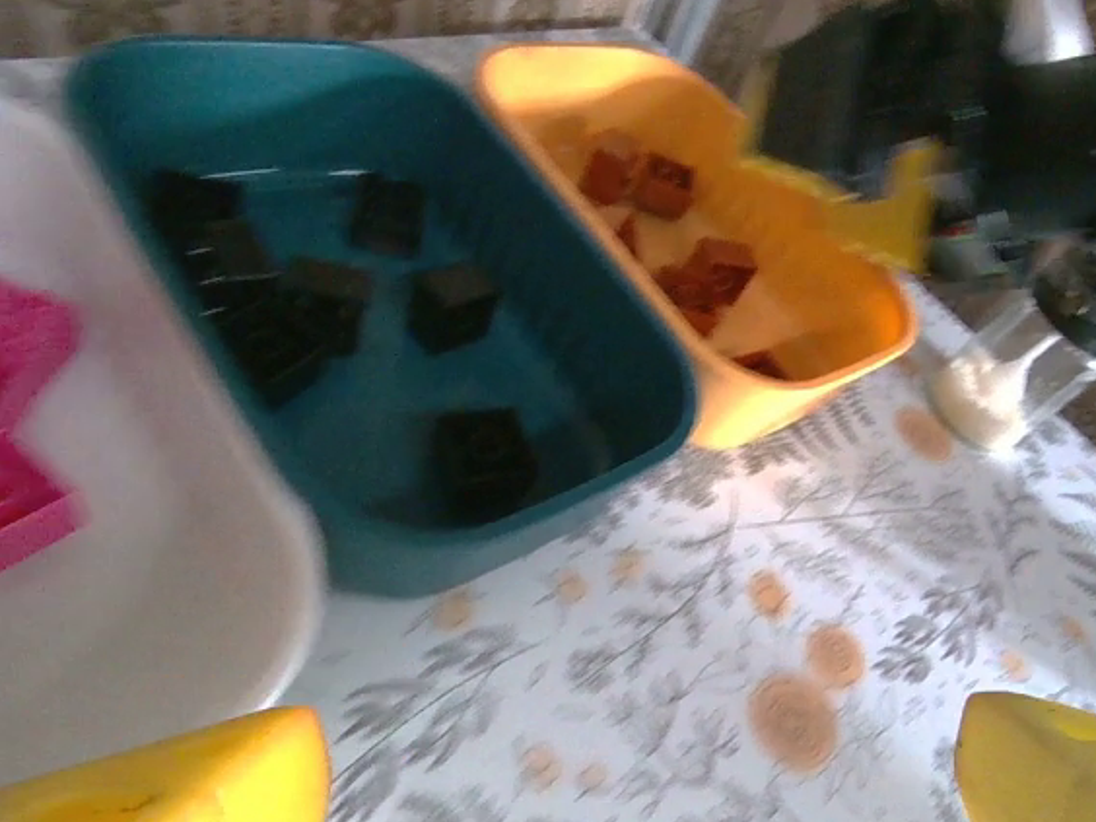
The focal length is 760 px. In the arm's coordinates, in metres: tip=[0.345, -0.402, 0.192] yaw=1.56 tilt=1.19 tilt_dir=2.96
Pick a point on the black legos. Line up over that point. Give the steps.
Black legos: at (457, 306)
Spot straight below the gripper: below the image
Offset right in the image ≈ -0.028 m
Offset up in the image ≈ 0.221 m
Image right, in the arm's axes = (cos(yaw), sin(yaw)) = (cos(1.56), sin(1.56)) = (0.011, 1.000)
Image up, in the arm's axes = (-sin(yaw), cos(yaw)) = (-1.000, 0.011)
Move = offset right · image right + offset up · image up = -0.028 · (0.011, 1.000) + 0.221 · (-1.000, 0.011) = (-0.221, -0.026) m
New position = tip + move = (0.345, -0.402) + (-0.221, -0.026) = (0.124, -0.428) m
Distance to move = √((-0.221)² + (-0.026)²) = 0.223 m
Lined up already (within 0.02 m)? 0.223 ≥ 0.02, so no
